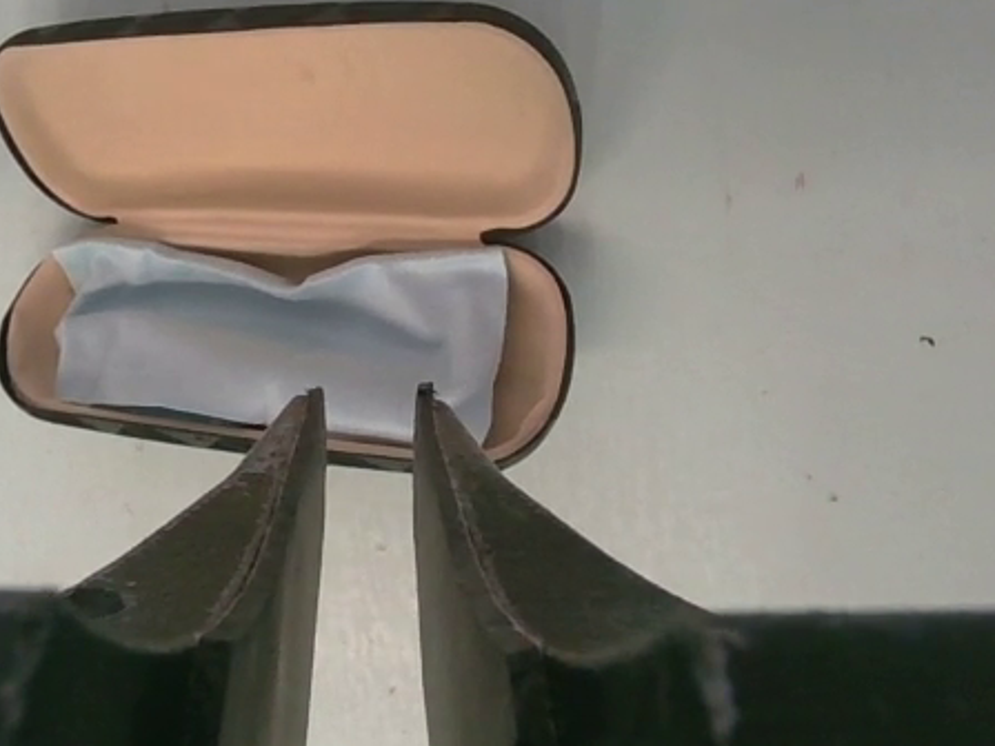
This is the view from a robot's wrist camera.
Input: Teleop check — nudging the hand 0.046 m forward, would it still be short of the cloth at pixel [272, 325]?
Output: yes
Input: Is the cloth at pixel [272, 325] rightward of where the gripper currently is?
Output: no
